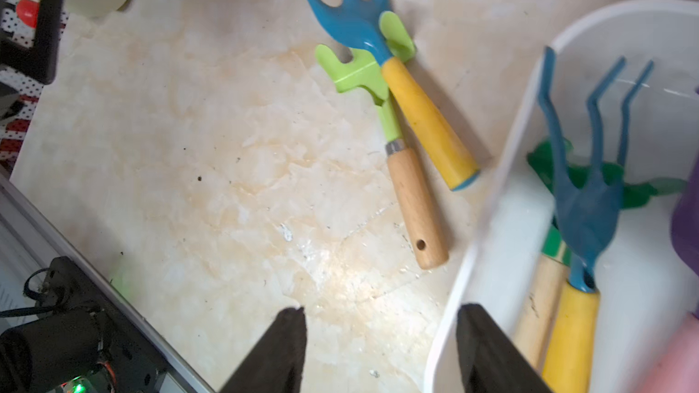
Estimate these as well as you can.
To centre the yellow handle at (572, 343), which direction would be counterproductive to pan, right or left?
left
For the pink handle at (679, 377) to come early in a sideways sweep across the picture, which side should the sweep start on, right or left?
right
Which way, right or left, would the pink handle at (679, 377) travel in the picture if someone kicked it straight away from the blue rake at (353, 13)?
right
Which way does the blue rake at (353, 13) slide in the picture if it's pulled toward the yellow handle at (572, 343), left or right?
right
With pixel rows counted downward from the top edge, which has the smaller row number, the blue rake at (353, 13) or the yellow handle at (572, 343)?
the blue rake
